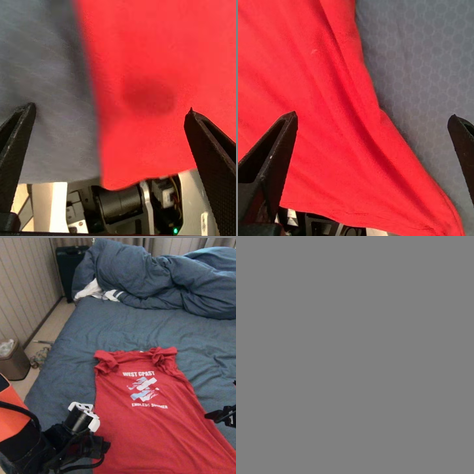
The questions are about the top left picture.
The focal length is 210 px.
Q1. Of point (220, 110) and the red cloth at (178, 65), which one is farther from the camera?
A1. point (220, 110)

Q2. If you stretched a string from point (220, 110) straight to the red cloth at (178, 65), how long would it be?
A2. 55 millimetres

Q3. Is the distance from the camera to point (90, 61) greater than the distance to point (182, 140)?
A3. no

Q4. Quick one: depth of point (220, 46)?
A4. 144 millimetres

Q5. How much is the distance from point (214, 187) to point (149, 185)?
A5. 579 millimetres

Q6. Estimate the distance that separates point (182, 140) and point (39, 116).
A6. 107 millimetres

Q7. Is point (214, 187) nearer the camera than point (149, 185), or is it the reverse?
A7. point (214, 187)

